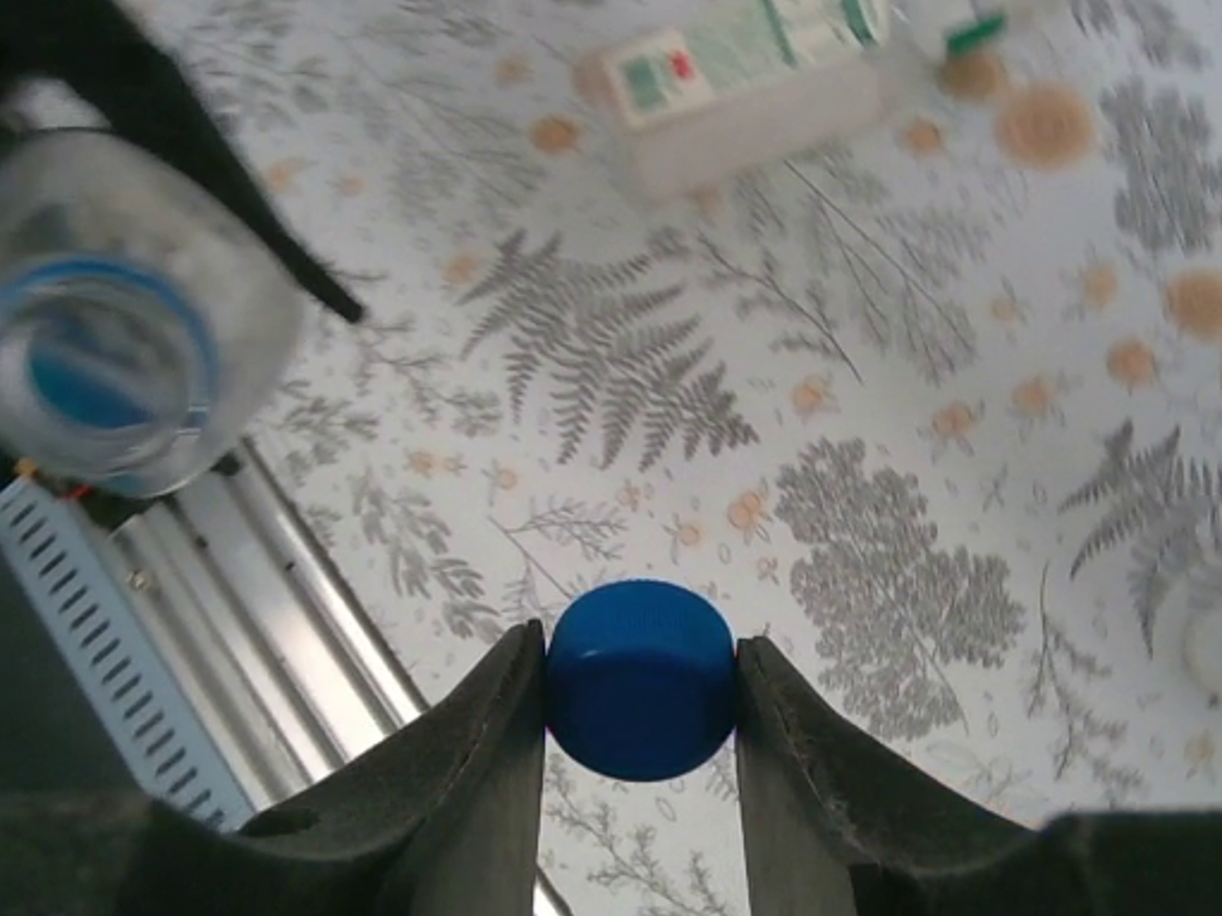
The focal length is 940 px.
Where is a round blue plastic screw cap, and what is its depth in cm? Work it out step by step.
Position in the image: (642, 651)
Edge pixels: (639, 582), (639, 780)
Span in pixels = 780 − 582 = 198 px
Real span ≈ 3.0 cm
Distance from the camera = focal length × real span ÷ span in pixels = 940 × 3.0 ÷ 198 = 14.2 cm
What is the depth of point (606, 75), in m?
0.39
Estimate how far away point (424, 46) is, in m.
0.48
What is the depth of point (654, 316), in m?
0.44
